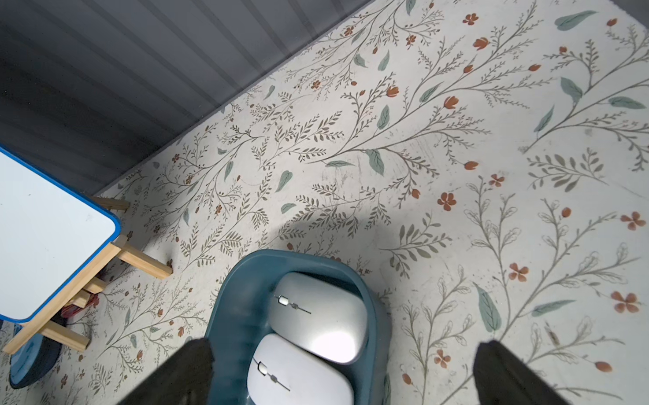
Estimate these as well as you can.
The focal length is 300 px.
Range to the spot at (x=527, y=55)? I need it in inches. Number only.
10.9

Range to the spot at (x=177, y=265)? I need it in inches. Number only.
17.7

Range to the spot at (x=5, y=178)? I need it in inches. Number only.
13.3

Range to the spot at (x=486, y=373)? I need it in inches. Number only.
3.5

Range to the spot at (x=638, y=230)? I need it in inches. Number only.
7.6

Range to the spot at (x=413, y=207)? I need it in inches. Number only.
11.4

